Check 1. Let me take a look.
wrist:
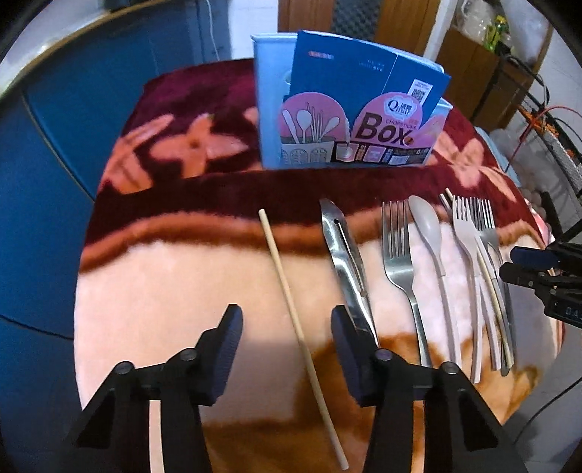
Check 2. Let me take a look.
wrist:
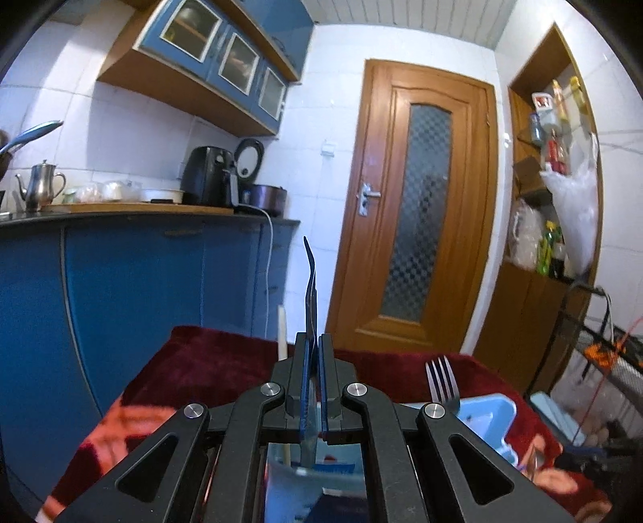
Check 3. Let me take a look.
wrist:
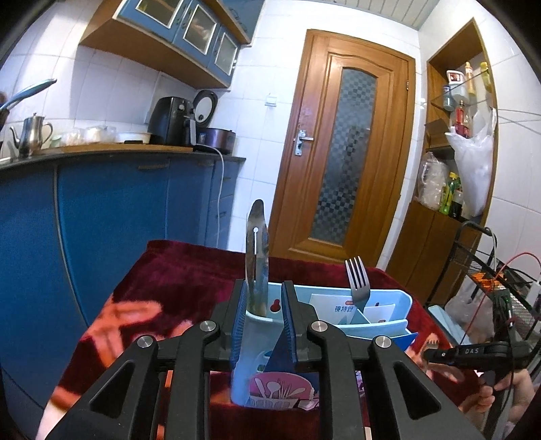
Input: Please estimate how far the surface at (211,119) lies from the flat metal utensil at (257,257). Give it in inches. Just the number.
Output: 60.5
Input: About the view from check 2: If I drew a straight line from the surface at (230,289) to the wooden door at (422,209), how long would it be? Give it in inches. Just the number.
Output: 41.2
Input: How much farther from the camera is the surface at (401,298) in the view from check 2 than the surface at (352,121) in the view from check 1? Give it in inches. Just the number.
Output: 46.8
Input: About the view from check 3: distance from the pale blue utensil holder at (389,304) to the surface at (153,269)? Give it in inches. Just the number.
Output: 14.1
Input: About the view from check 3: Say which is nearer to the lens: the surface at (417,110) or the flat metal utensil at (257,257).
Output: flat metal utensil at (257,257)
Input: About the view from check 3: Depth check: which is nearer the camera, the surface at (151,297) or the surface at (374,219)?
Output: surface at (151,297)
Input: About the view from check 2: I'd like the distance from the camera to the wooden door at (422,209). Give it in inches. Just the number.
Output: 48.4
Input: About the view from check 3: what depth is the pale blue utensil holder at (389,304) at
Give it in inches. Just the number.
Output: 8.2
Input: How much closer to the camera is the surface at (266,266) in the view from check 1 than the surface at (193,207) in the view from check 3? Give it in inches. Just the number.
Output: 32.7
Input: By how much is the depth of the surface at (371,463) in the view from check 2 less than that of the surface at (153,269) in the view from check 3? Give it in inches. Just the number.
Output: 10.6
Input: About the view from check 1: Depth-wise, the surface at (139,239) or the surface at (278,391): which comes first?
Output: surface at (278,391)
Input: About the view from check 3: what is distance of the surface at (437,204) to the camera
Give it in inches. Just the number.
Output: 34.7
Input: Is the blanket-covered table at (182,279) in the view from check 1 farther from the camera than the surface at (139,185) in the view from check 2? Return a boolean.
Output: false
